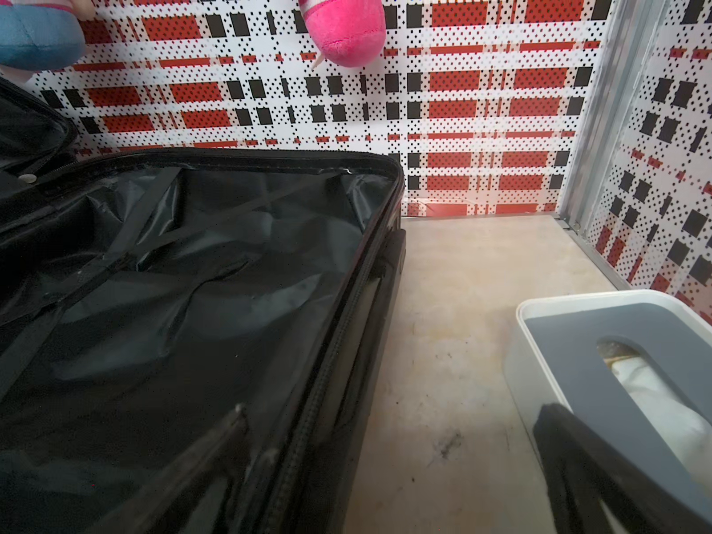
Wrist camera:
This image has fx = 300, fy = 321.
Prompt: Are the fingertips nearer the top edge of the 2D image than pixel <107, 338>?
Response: No.

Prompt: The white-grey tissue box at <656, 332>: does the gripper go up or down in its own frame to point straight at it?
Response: Down.

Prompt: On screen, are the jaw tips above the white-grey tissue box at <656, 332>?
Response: No.

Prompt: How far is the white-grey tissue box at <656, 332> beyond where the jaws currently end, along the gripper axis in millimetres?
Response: 115mm.

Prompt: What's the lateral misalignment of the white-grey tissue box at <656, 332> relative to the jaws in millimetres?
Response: Right: 195mm.

